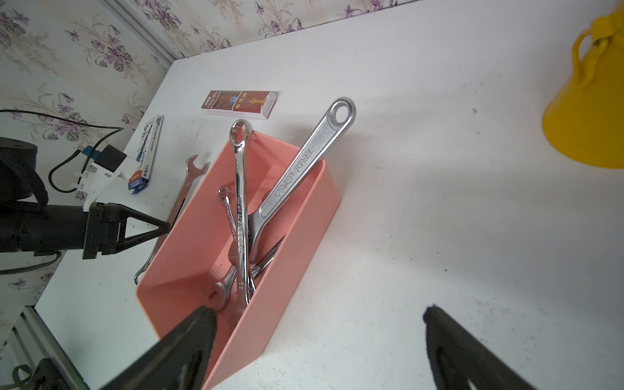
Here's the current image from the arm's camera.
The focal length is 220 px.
From this vantage point, how far off is the point at column 66, row 305, in cm? Digits only.
45
So how far away from us is the point at column 412, row 338 in this picture, in cm? Digits only.
21
camera to the point at column 355, row 271 distance pls
Measure in cm. Digits only.
25
Please tell me the depth of the point at column 560, row 44 as seen from the camera. Measure in cm. Digits only.
25
Could you estimate how far the point at column 529, row 141 is from the camera, in cm? Digits only.
23
